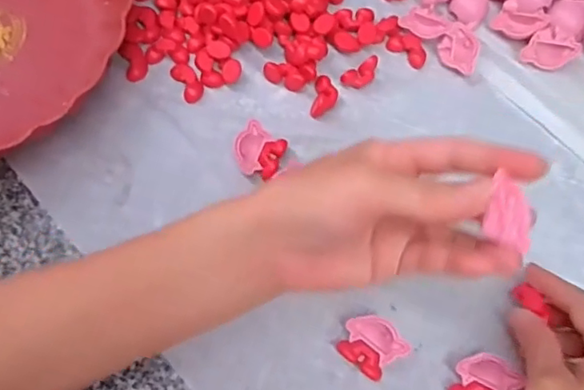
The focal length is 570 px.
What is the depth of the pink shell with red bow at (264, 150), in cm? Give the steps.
Opposite edges: (235, 138), (280, 168)
True size ≈ 3.7 cm
Size in pixels = √((280 - 235)² + (168 - 138)²) = 54 px
Depth = focal length · true size / size in pixels = 570 · 3.7 / 54 = 39.1 cm
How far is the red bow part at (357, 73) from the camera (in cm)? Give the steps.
Opposite edges: (341, 83), (378, 59)
True size ≈ 3.2 cm
Size in pixels = √((378 - 341)² + (83 - 59)²) = 44 px
Depth = focal length · true size / size in pixels = 570 · 3.2 / 44 = 41.5 cm
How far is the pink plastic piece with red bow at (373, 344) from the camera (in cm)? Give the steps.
Opposite edges: (347, 319), (390, 364)
True size ≈ 3.8 cm
Size in pixels = √((390 - 347)² + (364 - 319)²) = 62 px
Depth = focal length · true size / size in pixels = 570 · 3.8 / 62 = 34.9 cm
